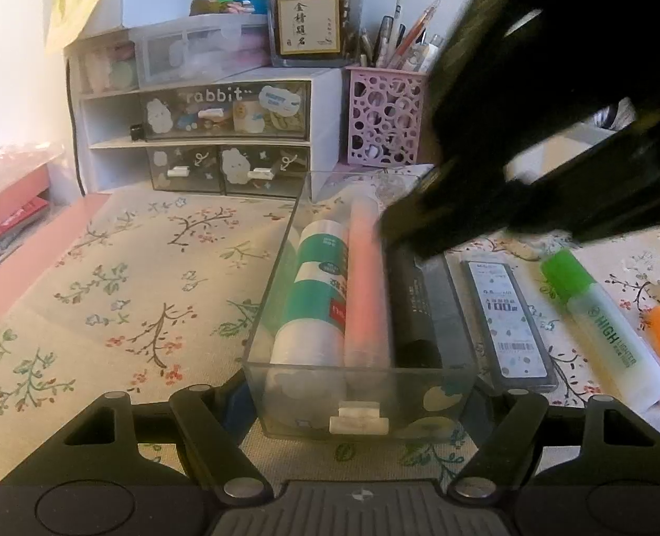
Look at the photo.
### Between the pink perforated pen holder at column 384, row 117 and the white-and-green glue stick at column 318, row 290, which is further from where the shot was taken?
The pink perforated pen holder

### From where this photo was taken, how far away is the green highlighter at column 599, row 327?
6 inches

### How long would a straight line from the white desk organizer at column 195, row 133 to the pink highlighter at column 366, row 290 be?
8 inches

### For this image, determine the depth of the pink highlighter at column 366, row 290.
6 inches

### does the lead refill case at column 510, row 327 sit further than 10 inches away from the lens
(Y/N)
N

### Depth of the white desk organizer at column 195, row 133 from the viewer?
11 inches

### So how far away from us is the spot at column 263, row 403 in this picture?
5 inches

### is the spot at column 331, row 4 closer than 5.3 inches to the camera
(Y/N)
N

